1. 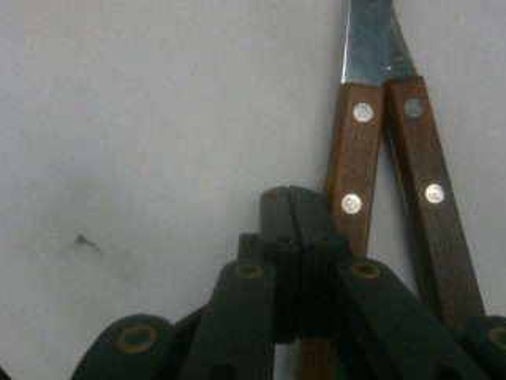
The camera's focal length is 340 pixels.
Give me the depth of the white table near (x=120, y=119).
around 11.4 cm

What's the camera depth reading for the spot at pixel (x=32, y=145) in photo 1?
around 11.4 cm

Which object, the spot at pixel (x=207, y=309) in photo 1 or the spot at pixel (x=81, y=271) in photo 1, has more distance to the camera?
the spot at pixel (x=81, y=271) in photo 1

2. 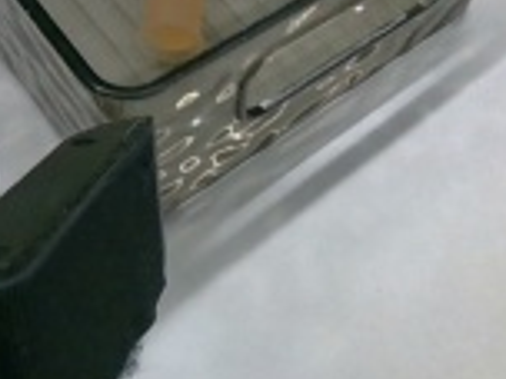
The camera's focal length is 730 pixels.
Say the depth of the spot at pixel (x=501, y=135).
around 24.3 cm

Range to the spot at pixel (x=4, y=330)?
around 6.9 cm

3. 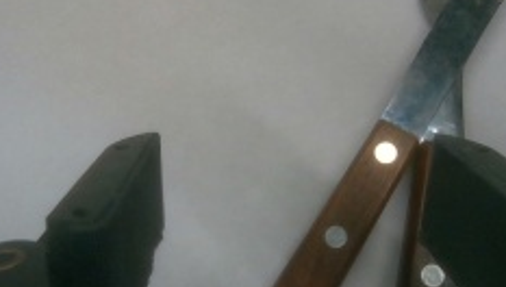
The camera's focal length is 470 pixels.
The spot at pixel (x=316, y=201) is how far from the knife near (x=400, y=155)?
around 2.8 cm

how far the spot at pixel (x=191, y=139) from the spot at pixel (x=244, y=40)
around 3.9 cm

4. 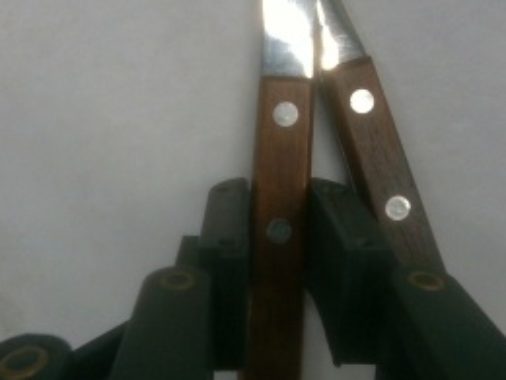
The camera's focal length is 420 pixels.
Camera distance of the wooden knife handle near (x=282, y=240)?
around 8.7 cm

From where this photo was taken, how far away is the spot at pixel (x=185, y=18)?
around 11.1 cm

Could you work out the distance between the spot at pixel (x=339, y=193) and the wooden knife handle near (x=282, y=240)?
around 1.5 cm

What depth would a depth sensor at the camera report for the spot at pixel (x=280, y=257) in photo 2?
around 22.1 cm

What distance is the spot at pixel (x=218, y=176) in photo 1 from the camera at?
around 11.3 cm

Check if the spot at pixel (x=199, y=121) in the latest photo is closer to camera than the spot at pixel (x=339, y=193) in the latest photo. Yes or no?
no

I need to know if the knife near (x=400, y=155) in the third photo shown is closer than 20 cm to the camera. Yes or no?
yes

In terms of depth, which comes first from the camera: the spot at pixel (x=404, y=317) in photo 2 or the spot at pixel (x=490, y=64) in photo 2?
the spot at pixel (x=404, y=317) in photo 2

